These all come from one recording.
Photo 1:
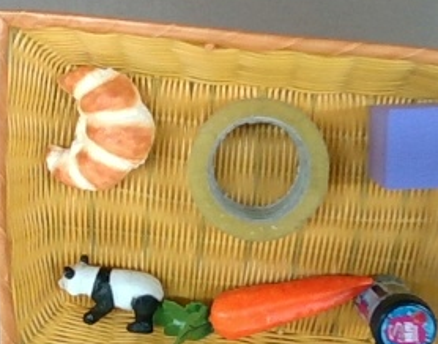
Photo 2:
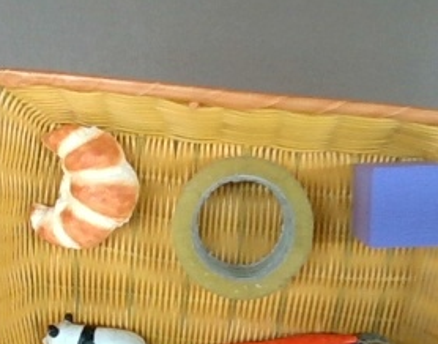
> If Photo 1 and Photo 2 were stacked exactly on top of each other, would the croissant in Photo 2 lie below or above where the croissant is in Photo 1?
Below.
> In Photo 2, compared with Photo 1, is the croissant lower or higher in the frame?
Lower.
